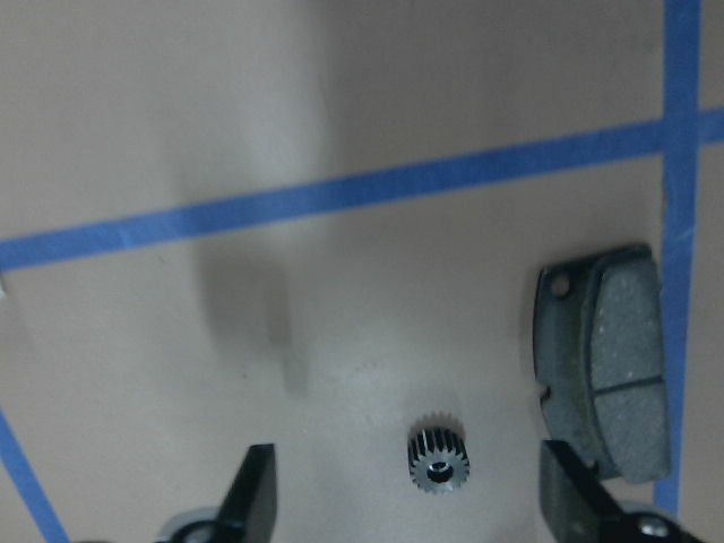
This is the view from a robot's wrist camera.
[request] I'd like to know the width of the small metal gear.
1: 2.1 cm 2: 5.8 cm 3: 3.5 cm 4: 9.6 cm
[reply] 1
